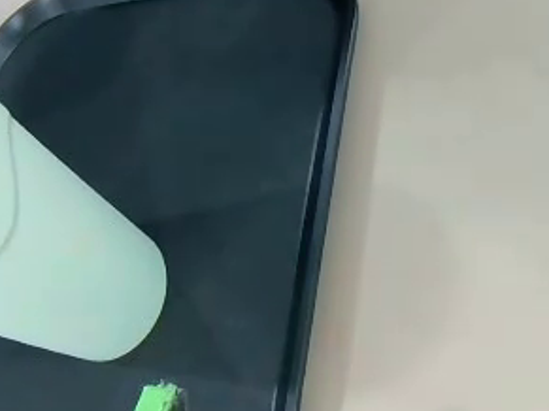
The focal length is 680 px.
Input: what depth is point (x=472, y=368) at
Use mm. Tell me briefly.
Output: Maybe 243 mm.
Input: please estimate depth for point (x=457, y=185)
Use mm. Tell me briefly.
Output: Estimated at 275 mm.
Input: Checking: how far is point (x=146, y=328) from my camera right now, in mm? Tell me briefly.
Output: Depth: 300 mm.
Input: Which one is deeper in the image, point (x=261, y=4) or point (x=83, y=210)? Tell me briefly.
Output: Point (x=261, y=4) sits farther back.
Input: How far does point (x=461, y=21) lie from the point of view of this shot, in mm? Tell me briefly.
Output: 308 mm.
